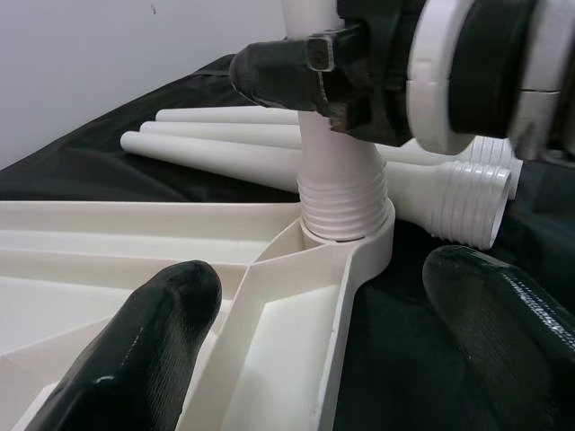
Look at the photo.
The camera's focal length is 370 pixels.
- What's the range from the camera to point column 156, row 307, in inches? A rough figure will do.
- 3 inches
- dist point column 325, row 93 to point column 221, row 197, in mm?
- 206 millimetres
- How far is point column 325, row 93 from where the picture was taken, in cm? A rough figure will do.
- 13 centimetres
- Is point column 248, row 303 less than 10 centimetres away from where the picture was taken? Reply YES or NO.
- NO
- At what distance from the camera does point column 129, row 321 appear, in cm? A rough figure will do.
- 7 centimetres
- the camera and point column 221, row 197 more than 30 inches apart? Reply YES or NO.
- NO
